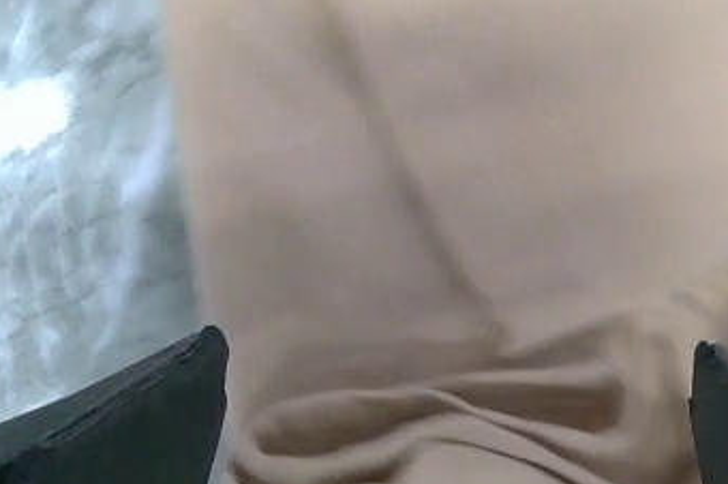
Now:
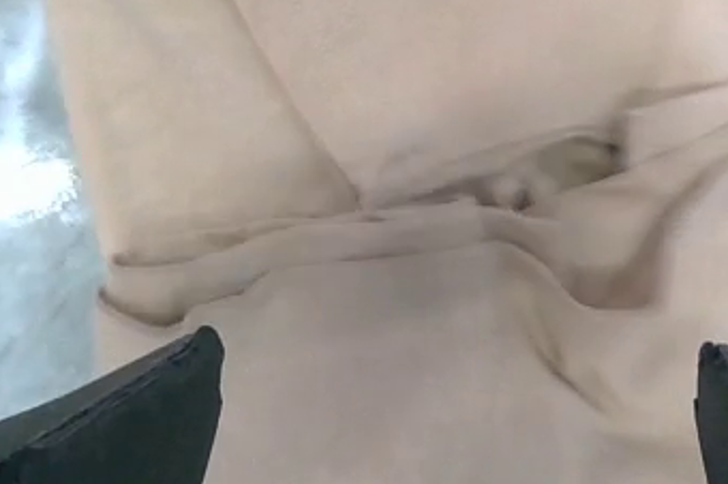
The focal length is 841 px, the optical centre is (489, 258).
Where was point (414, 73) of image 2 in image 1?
[562, 198]
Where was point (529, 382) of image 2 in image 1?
out of view
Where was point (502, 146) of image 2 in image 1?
[650, 284]
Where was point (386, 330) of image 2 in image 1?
[509, 473]
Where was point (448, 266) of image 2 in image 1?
[581, 409]
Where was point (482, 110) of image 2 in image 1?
[633, 243]
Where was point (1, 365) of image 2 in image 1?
out of view
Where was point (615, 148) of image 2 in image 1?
out of view
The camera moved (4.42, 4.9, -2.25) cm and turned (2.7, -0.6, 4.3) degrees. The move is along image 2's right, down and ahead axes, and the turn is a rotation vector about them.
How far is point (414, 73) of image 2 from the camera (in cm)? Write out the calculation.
In image 1: (562, 198)
Lens distortion: small
Without the rotation = (562, 198) rotated by (-2.7, 0.6, -4.3) degrees = (567, 232)
Disparity in y = 232 - 73 = 159 px
Pixels from centre = 232 - 258 = -26 px
Depth = (focal length · move down - pixels from centre · move ahead) / disparity = (841 · 4.9 - (-26) · (-2.25)) / 159 = (4120.9 - 58.5) / 159 = 4062.4 / 159 = 25.5 cm
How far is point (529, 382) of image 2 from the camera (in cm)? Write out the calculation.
In image 1: out of view, so can't triangulate
Estimated depth ≈ 26.6 cm
